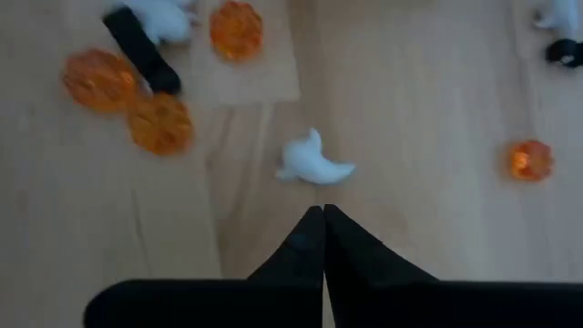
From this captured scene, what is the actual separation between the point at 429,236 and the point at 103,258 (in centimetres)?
15.0

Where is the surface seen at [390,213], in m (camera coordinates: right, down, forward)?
(0.049, 0.024, 0.148)

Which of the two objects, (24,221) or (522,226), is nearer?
(24,221)

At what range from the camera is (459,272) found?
0.157 meters

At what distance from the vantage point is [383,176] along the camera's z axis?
0.148m

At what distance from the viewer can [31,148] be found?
111mm

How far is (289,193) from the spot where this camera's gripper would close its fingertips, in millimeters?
30

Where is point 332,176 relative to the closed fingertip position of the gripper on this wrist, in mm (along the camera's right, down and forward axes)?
(8, -14, 27)

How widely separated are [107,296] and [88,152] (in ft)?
0.330

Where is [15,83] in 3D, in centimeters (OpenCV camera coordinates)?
(-10.4, -3.1, 11.1)

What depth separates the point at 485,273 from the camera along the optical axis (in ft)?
0.530

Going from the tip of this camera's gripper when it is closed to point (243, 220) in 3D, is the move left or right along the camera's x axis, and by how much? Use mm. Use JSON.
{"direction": "left", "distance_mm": 32}

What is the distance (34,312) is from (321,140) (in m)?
0.132

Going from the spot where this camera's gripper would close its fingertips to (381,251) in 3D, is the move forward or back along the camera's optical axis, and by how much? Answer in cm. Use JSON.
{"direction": "back", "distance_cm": 4.0}

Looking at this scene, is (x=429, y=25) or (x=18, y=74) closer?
(x=18, y=74)

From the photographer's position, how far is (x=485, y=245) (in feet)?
0.533

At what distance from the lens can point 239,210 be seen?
0.425 feet

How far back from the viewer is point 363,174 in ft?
0.477

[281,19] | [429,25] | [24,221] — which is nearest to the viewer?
[24,221]

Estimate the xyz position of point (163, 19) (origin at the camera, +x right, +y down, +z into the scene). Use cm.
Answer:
(-5.1, -5.8, 11.6)

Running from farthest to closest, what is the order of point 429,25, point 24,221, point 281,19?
point 429,25
point 281,19
point 24,221

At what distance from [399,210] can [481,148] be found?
0.063m

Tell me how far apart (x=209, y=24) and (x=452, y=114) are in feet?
0.433

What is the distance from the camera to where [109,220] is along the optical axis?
117 millimetres

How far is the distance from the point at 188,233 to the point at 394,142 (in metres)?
0.107

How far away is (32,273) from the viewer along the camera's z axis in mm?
110

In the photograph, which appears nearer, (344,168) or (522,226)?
(344,168)
